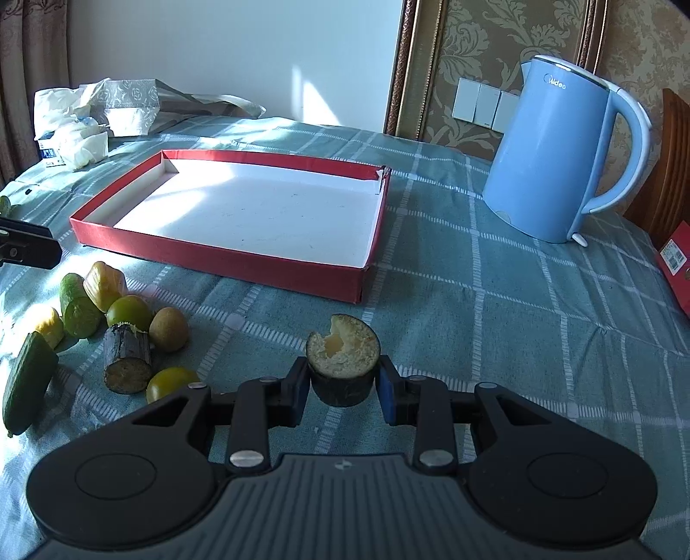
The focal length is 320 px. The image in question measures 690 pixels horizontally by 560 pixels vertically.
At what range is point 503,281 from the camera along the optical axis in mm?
291

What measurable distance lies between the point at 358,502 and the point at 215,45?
0.956 meters

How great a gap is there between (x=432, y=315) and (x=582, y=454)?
0.204 meters

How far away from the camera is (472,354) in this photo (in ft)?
0.737

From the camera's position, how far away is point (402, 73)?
524mm

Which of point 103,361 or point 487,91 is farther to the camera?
point 487,91

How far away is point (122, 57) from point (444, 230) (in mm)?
1138

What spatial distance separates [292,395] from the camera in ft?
0.313

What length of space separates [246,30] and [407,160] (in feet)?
1.859

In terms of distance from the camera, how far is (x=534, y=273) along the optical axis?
0.307 m

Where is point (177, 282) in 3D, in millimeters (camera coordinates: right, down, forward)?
(-139, -3, 249)

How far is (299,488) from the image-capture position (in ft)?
0.160

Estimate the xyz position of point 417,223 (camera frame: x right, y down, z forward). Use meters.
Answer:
(0.083, -0.070, 0.346)

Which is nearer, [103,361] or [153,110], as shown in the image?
[103,361]

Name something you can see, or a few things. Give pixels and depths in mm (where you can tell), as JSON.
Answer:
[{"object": "green fruit", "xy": [127, 312], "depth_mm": 186}, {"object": "dark stub", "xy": [127, 360], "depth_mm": 160}, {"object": "kiwi", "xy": [168, 330], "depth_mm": 189}, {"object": "large cucumber", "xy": [28, 384]}, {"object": "empty red tray", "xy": [255, 265], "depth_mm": 235}]

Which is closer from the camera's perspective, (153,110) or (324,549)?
(324,549)

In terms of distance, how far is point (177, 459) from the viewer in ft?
0.168

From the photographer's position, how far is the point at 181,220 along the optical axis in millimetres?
308
